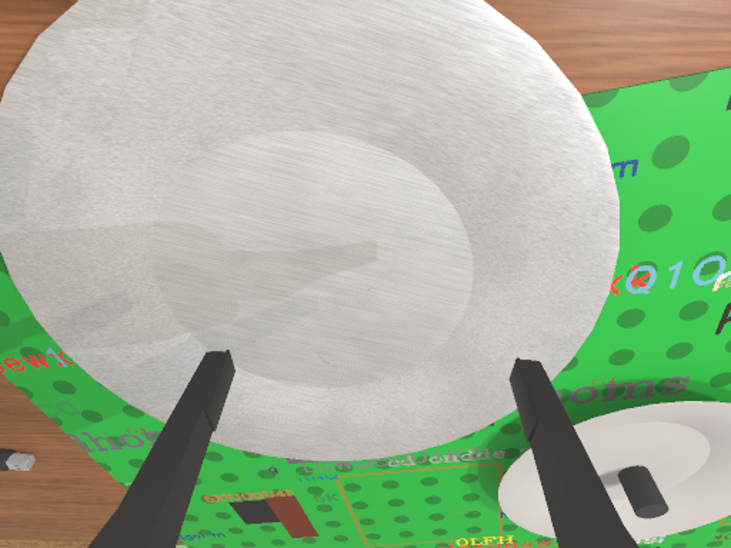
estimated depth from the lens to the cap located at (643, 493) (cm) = 25.0
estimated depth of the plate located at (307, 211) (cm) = 16.0
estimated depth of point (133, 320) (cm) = 18.8
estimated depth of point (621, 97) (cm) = 13.7
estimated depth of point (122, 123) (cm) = 13.4
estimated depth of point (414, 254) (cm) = 17.1
